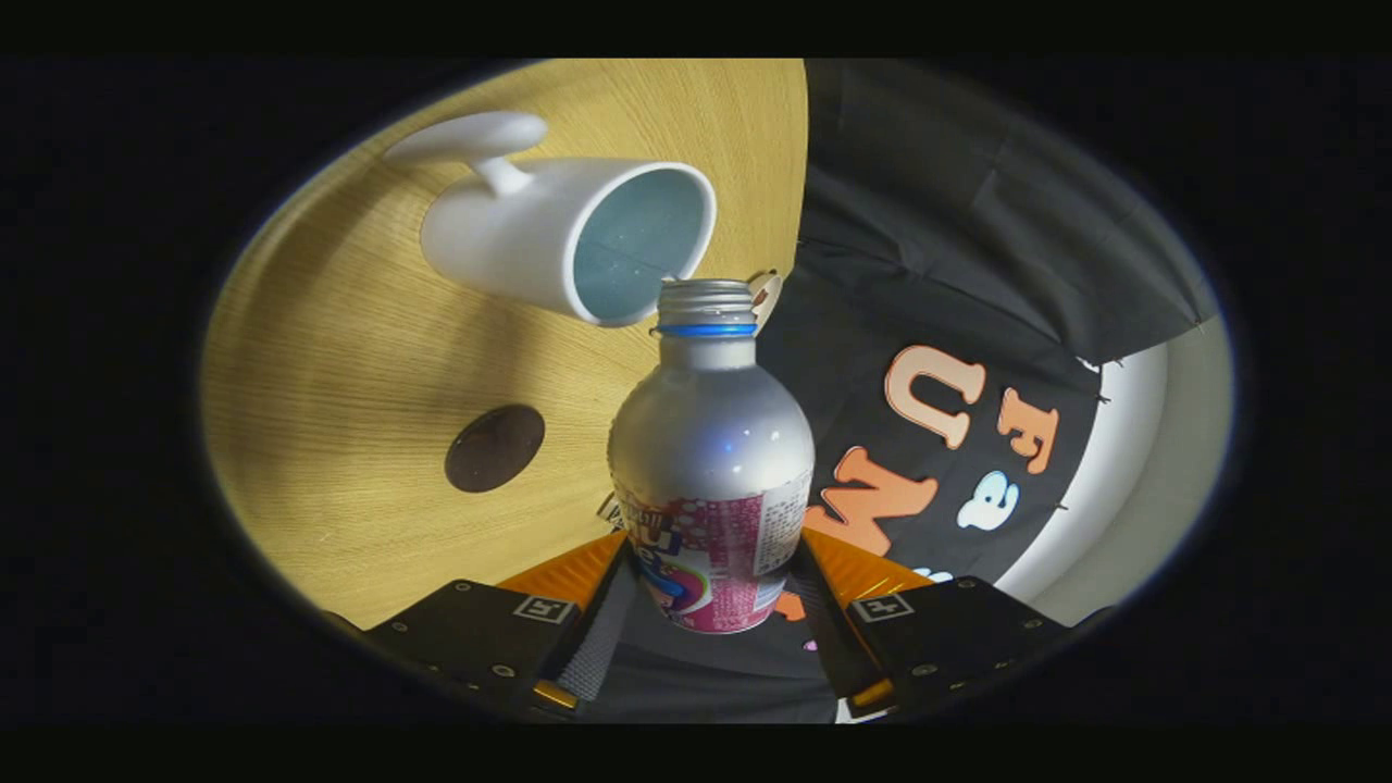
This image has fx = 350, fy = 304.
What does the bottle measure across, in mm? 60
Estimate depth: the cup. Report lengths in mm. 69
